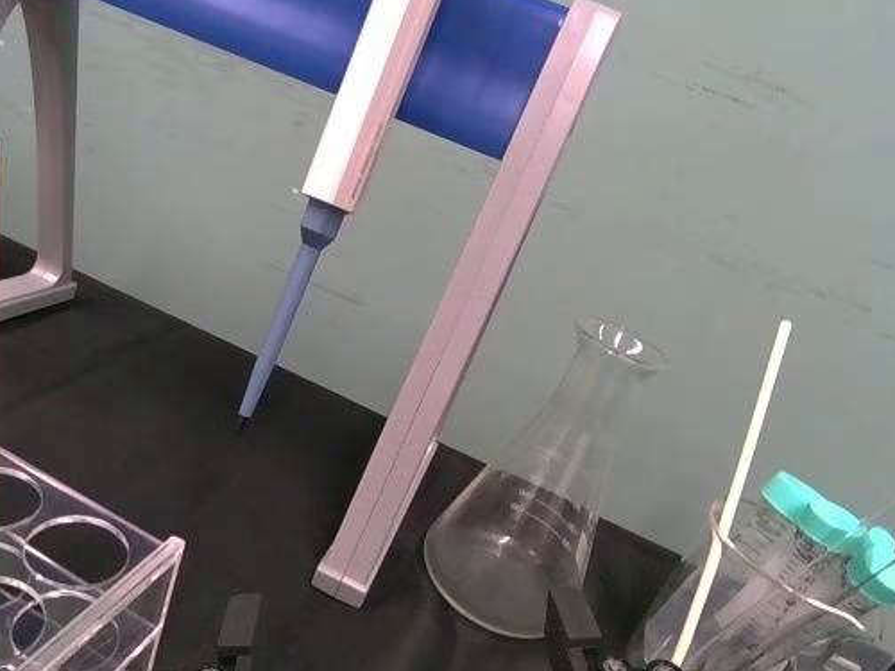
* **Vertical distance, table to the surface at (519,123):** 0.218 meters.
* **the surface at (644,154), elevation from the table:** 0.210 meters.
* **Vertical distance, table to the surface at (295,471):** 0.000 meters.
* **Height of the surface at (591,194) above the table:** 0.162 meters.
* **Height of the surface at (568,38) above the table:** 0.254 meters.
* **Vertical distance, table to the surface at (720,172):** 0.218 meters.
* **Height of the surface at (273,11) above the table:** 0.225 meters.
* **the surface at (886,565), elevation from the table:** 0.117 meters.
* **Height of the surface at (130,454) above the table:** 0.000 meters.
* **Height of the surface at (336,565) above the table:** 0.016 meters.
